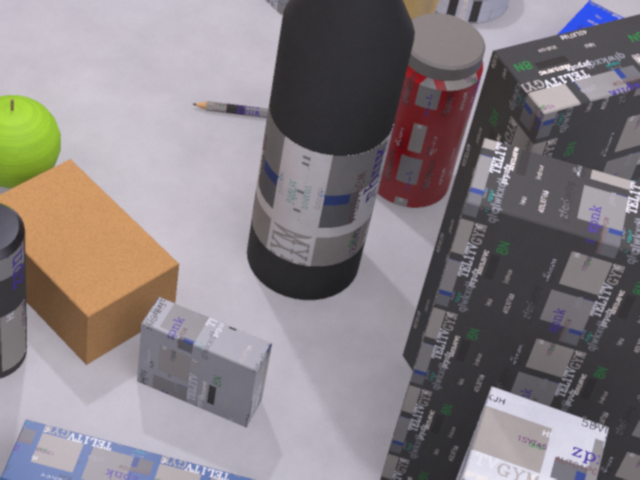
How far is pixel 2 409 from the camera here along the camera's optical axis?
1.006 metres

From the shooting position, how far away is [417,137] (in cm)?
112.1

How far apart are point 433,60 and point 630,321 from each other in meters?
0.321

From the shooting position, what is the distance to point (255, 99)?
1246mm

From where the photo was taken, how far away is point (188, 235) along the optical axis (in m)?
1.134

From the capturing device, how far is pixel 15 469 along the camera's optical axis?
0.931 meters

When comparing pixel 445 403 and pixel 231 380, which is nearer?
pixel 445 403

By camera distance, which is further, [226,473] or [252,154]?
[252,154]

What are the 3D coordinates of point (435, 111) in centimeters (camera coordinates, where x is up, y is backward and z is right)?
(9.6, -109.9, 8.6)

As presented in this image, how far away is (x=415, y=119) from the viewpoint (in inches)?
43.66

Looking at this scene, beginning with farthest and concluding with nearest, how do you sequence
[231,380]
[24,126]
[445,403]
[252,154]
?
1. [252,154]
2. [24,126]
3. [231,380]
4. [445,403]

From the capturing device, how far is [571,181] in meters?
0.811

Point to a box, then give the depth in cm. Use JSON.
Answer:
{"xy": [203, 361], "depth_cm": 98.9}

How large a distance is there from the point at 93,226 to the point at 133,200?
0.102 meters

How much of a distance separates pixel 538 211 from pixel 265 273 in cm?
35.0

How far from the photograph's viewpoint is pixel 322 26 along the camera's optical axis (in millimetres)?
930

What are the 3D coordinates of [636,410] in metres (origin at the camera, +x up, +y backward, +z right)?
(-0.101, -0.873, 0.188)

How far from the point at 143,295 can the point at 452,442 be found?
0.804 feet
